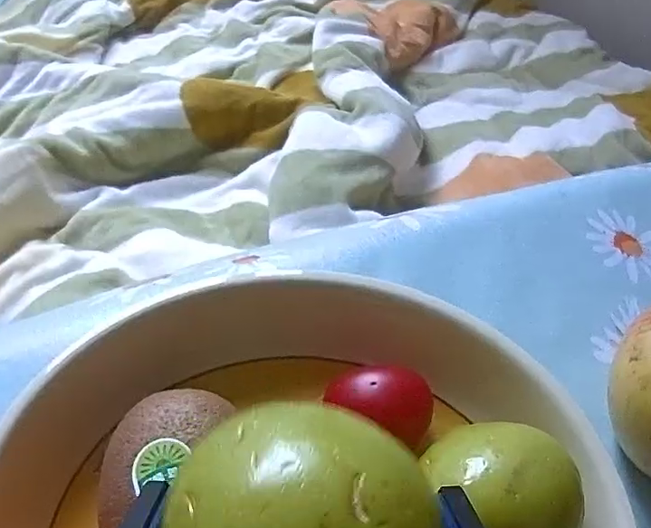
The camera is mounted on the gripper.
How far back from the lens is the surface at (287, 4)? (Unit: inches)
33.9 inches
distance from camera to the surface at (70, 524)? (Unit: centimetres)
14.9 centimetres
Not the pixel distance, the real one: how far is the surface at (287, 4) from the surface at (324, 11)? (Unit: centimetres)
12.1 centimetres
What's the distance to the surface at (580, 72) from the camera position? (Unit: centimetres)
77.4 centimetres
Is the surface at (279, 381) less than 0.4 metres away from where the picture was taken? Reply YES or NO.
YES
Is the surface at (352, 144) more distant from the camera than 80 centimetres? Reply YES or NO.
NO
